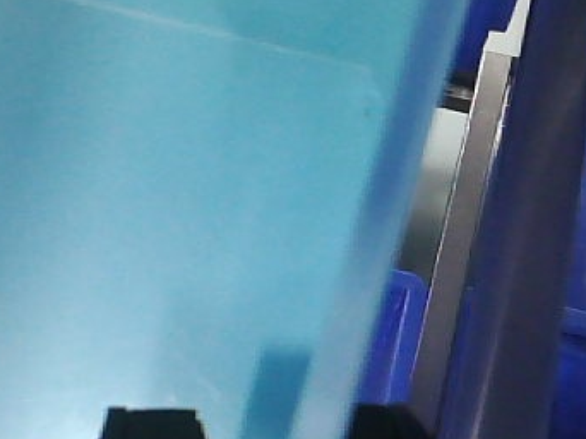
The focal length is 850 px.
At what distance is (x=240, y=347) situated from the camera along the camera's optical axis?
8.80 inches

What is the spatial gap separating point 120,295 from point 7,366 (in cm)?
3.2

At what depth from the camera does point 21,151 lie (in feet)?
0.675

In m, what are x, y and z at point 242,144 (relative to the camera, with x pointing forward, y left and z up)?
(0.223, 0.013, 0.020)

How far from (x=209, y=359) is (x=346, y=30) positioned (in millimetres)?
97

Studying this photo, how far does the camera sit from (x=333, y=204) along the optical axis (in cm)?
22.9

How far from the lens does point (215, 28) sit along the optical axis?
0.231m

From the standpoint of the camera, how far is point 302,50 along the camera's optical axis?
0.775ft

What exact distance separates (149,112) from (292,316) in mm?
66

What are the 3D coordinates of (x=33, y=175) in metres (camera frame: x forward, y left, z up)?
(0.205, 0.063, 0.011)

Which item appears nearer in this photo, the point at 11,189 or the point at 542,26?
the point at 11,189

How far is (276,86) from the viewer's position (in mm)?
231

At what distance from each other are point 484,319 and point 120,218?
223 mm

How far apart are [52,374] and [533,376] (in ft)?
0.746

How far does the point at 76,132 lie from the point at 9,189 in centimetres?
2.2

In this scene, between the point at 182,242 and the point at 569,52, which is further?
the point at 569,52

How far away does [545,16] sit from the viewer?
42.5 centimetres

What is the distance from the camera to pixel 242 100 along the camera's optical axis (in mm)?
226

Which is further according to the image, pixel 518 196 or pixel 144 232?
pixel 518 196

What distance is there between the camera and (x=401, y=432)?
0.105 m

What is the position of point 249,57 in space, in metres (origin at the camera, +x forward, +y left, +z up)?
(0.232, 0.012, 0.044)
